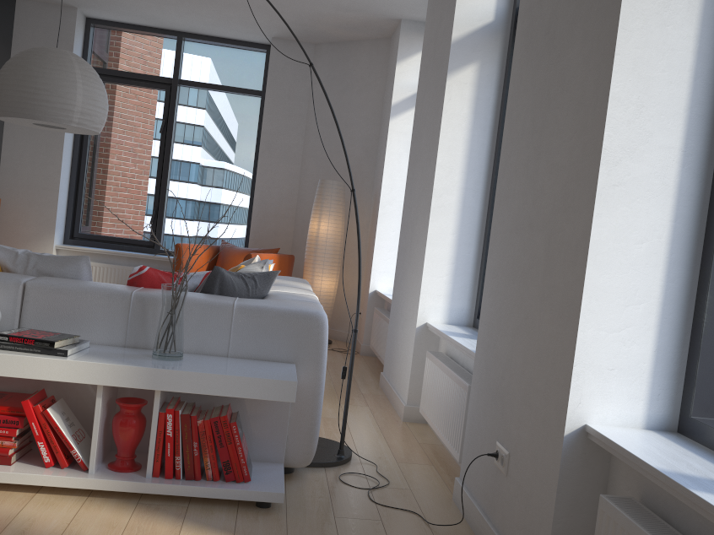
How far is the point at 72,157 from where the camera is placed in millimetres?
7987

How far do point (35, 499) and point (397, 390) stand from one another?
8.36 ft

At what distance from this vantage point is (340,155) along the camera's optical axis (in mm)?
7571

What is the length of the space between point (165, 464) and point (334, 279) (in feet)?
14.4

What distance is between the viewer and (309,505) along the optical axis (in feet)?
9.51

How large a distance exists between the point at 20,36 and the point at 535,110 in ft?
21.4

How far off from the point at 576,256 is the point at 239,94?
262 inches

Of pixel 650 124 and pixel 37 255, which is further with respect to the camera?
pixel 37 255

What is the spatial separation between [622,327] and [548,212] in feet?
1.65

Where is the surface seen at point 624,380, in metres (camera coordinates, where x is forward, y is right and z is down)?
(2.14, 0.77, 0.32)

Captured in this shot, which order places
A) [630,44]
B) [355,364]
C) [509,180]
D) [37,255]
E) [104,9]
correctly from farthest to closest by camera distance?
[104,9] > [355,364] > [37,255] > [509,180] > [630,44]

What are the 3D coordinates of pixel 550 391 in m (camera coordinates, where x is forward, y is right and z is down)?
(2.26, 0.59, 0.38)

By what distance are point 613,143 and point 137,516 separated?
1982mm

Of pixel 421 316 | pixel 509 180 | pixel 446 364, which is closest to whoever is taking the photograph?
pixel 509 180

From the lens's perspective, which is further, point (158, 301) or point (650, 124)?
point (158, 301)

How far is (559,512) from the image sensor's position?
2.14 meters

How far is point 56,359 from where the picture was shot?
2665 mm

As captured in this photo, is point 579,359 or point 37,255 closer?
point 579,359

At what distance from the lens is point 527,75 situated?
2.84 m

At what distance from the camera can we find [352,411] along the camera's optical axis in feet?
14.8

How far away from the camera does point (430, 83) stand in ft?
15.9

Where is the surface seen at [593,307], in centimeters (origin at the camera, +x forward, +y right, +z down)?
(211, 67, 11)

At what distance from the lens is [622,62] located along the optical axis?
2.08m
